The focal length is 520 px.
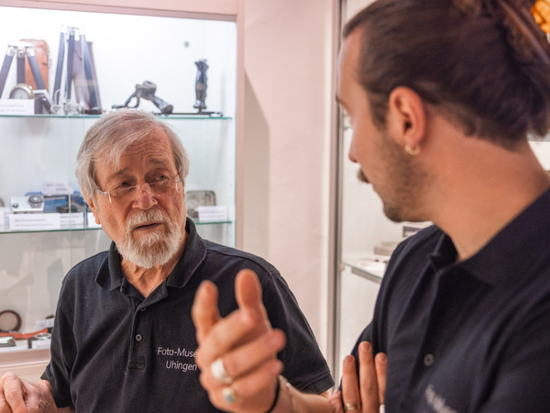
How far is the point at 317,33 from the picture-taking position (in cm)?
301

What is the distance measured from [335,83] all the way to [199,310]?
2541 millimetres

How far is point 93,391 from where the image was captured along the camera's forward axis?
1501mm

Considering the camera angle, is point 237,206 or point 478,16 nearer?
point 478,16

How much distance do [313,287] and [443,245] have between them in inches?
87.7

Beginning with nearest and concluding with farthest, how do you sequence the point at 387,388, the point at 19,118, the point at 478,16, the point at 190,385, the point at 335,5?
the point at 478,16 → the point at 387,388 → the point at 190,385 → the point at 19,118 → the point at 335,5

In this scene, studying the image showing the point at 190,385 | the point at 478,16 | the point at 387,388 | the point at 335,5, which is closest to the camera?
the point at 478,16

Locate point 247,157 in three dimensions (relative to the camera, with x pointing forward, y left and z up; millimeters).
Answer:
(2973, 159, 279)

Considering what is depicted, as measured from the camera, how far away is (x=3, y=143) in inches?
95.4

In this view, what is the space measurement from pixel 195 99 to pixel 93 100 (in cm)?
49

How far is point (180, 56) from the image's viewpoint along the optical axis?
8.62ft

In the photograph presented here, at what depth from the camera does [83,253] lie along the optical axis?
2.44 m

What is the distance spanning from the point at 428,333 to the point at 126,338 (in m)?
0.96

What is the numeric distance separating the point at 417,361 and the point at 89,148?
4.07 ft

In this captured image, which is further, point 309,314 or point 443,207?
point 309,314

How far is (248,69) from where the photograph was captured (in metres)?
2.93

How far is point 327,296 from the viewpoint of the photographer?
303cm

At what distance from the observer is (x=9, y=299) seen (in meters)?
2.46

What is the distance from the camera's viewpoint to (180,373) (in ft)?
4.72

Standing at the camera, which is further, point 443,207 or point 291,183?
point 291,183

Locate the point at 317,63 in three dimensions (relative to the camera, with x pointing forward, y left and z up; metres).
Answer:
(3.02, -0.25, 0.82)

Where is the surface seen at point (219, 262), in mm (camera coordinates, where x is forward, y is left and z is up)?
(1608, 171, -171)

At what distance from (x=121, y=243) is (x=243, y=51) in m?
1.15
